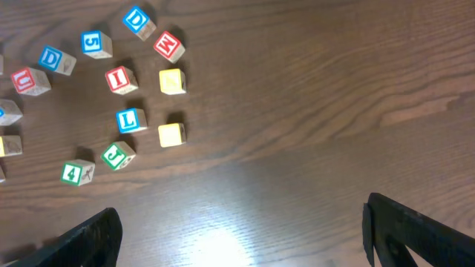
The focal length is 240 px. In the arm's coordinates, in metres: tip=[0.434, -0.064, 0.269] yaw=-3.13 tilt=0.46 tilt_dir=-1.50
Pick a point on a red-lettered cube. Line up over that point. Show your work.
Red-lettered cube: pixel (168, 47)
Where the gripper would land: (241, 160)
Offset right in the picture ≈ -0.105 m
Offset up in the picture ≈ 0.164 m
Picture right, in the arm's axes = (cos(yaw), sin(yaw)) = (cos(-3.13), sin(-3.13)) = (-1.000, -0.012)
Picture up, in the arm's axes = (-sin(yaw), cos(yaw)) = (0.012, -1.000)
Move = offset right · picture right + offset up · picture up = -0.105 · (-1.000, -0.012) + 0.164 · (0.012, -1.000) = (0.107, -0.163) m
New position = tip + move = (0.434, -0.064) + (0.107, -0.163) = (0.541, -0.227) m
Distance to move = √(0.107² + (-0.163)²) = 0.195 m
Lined up to begin with (within 0.02 m)? 0.195 ≥ 0.02, so no
